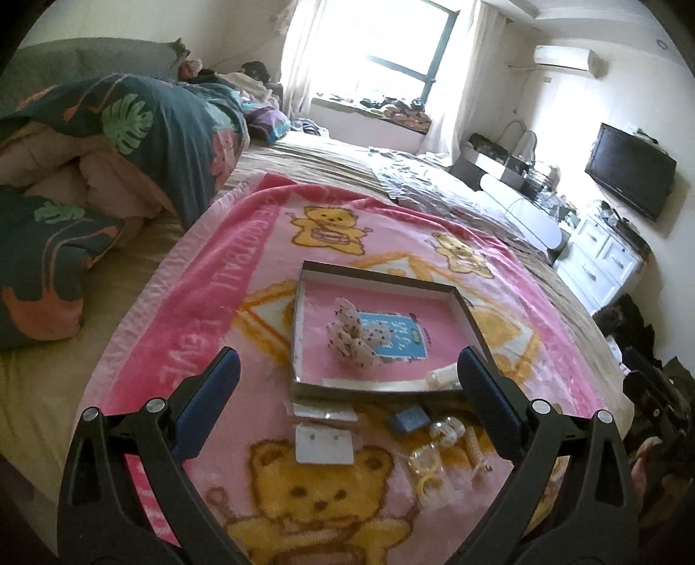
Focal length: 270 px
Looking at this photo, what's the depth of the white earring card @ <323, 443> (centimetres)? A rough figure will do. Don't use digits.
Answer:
twenty-four centimetres
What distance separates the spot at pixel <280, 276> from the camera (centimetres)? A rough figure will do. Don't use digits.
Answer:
forty-five centimetres
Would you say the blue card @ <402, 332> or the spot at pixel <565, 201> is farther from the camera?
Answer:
the spot at pixel <565, 201>
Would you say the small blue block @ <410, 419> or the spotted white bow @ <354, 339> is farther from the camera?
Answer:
the spotted white bow
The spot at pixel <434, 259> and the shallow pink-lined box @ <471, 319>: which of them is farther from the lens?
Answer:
the spot at pixel <434, 259>
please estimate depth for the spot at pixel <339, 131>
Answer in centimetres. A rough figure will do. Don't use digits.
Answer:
two hundred fifty-seven centimetres
